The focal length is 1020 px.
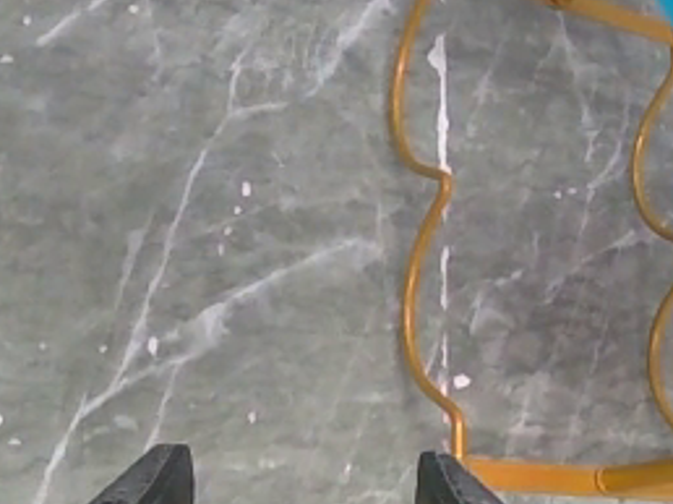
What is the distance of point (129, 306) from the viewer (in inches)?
15.53

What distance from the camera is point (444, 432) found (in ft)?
1.434

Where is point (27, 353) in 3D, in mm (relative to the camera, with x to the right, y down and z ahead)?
(-113, 37, 369)

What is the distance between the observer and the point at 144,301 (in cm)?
39.8

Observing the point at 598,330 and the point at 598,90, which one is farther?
the point at 598,90

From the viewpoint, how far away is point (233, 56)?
0.455 metres

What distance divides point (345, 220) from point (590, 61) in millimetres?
195

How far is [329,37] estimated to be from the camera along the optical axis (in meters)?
0.484

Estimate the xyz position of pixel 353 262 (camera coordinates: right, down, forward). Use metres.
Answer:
(0.007, 0.005, 0.450)

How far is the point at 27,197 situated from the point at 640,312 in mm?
310

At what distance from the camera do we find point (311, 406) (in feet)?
1.371

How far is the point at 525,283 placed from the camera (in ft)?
1.621

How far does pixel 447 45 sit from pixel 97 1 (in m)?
0.177

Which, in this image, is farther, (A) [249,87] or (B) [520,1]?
(B) [520,1]

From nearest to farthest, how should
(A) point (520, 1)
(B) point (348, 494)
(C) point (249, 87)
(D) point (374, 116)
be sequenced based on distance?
(B) point (348, 494) < (C) point (249, 87) < (D) point (374, 116) < (A) point (520, 1)

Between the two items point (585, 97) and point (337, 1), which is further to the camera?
point (585, 97)

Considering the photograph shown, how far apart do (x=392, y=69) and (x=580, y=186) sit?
0.118m

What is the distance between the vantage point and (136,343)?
391 mm

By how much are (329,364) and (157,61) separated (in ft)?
0.480

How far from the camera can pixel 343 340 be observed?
43.5 cm

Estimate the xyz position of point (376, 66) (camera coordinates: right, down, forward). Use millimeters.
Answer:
(19, -86, 492)

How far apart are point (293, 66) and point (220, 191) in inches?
2.97

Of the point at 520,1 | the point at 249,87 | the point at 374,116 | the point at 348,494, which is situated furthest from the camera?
the point at 520,1
